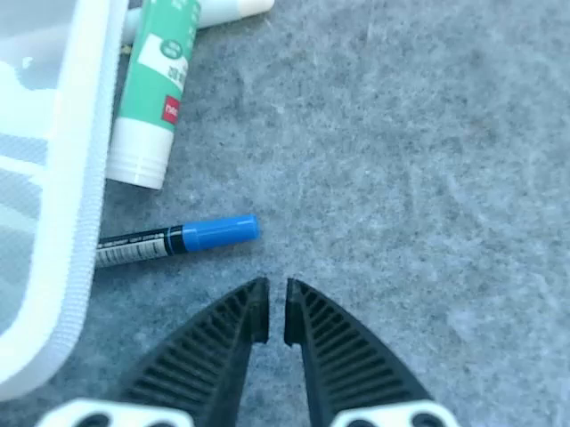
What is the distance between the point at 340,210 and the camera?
146mm

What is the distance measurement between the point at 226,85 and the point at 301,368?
4.34 inches

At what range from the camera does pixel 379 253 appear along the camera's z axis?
0.14m

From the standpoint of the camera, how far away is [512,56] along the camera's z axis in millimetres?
156

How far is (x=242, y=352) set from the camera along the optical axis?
0.329 feet

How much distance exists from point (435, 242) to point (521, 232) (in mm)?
30

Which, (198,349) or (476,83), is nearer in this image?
(198,349)

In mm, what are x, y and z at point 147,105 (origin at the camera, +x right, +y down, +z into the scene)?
(-51, -37, 138)

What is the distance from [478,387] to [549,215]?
0.211 ft

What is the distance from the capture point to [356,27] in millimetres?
163

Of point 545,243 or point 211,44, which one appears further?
point 211,44

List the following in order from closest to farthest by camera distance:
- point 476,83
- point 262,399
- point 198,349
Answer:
point 198,349 → point 262,399 → point 476,83

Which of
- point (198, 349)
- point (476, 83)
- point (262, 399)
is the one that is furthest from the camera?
point (476, 83)

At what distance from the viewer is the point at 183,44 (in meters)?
0.14

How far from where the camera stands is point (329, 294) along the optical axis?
140mm

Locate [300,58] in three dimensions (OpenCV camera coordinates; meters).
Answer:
(0.002, -0.062, 0.161)

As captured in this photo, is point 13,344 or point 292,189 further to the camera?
point 292,189

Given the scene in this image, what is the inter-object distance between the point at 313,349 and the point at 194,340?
0.03 meters

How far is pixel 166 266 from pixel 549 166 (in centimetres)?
14.3

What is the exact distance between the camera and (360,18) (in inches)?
6.45

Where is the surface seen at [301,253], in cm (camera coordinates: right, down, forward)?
(0.2, 1.4, 14.4)

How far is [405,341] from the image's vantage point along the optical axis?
13.5 centimetres
